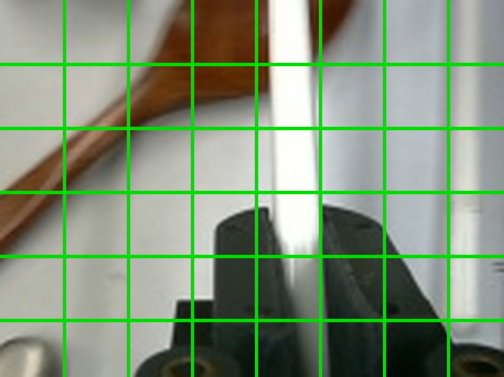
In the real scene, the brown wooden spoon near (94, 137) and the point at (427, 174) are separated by 4 inches, point to point.
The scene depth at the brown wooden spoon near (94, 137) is 7 inches.
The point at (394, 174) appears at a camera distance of 7 inches.
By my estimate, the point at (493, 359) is 3 inches from the camera.
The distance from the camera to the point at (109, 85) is 8 inches.
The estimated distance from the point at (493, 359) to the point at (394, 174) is 5 inches.
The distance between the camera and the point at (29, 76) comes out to 8 inches.
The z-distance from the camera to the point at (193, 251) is 7 inches.
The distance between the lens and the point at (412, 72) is 8 inches.
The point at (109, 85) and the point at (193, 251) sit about 2 inches from each other.
